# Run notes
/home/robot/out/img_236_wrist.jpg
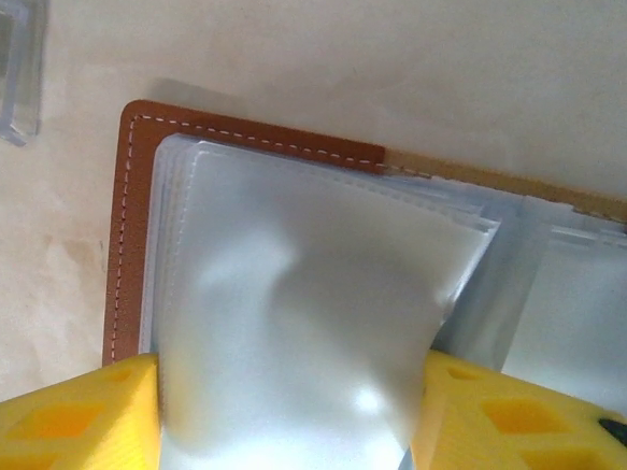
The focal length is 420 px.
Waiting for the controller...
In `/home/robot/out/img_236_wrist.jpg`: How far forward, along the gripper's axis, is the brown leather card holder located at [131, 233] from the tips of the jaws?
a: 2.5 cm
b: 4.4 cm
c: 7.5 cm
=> a
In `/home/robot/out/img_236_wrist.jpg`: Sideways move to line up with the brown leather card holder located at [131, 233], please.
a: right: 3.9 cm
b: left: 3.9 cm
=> b
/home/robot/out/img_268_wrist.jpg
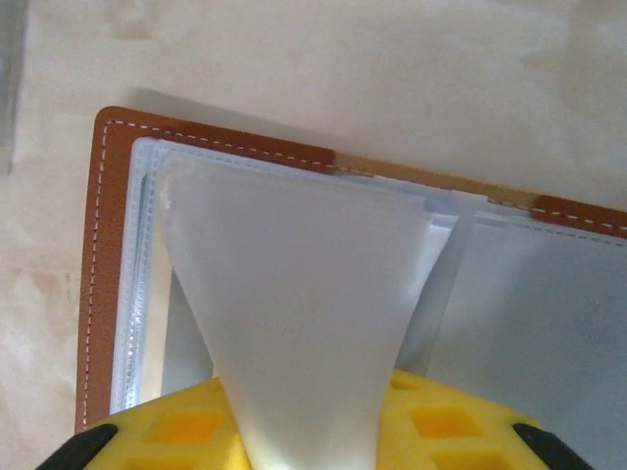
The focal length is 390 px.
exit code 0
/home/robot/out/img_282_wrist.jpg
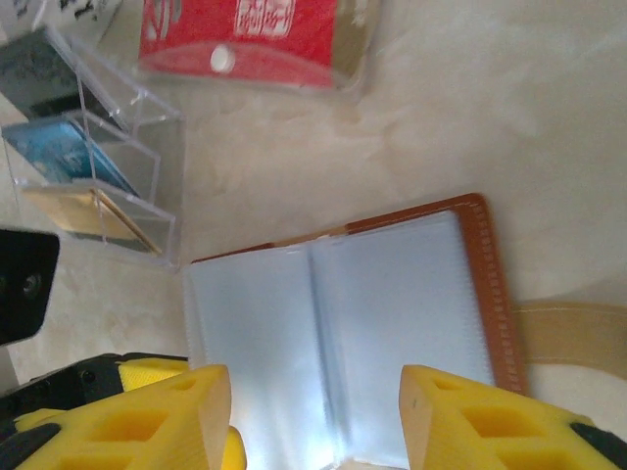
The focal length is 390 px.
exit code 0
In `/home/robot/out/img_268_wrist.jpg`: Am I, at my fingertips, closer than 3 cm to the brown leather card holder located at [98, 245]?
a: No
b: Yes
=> a
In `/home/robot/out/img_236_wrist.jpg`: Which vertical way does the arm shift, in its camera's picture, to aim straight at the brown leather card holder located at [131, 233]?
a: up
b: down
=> a
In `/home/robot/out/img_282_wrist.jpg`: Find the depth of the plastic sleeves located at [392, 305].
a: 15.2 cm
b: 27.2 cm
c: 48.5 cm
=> a
